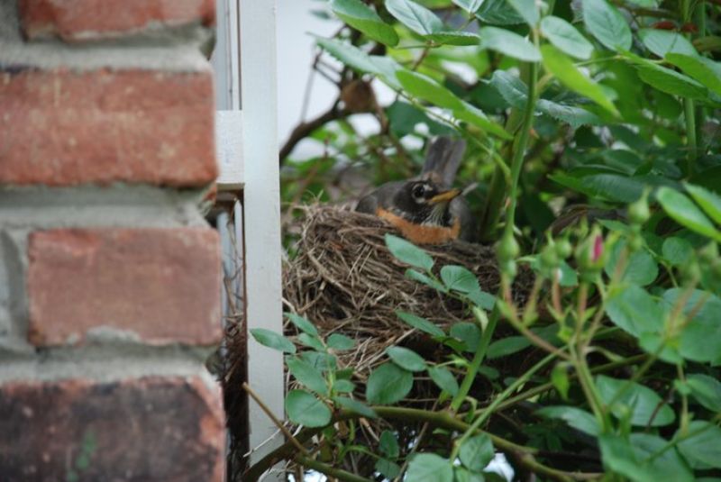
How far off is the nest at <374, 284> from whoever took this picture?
roughly 1206 mm
